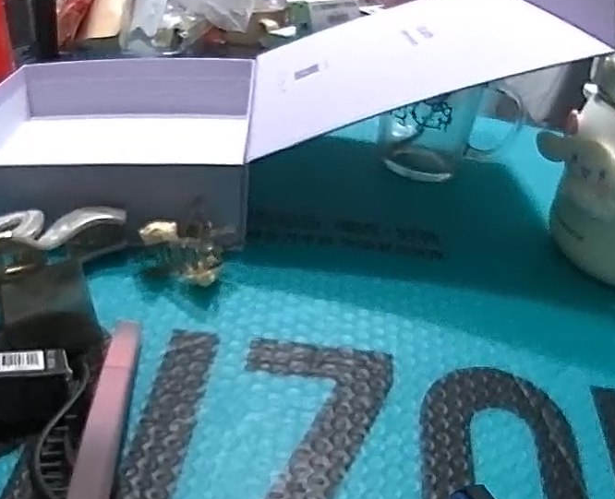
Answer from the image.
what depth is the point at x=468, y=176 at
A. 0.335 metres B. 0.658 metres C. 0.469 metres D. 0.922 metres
C

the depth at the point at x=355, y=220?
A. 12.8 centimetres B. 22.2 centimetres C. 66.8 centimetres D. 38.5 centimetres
D

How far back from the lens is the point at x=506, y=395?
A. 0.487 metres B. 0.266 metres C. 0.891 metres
B

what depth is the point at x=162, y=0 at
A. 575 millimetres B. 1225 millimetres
A

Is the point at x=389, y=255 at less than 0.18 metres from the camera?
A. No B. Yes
A

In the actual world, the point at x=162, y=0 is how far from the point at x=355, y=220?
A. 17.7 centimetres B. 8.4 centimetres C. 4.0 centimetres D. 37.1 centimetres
D

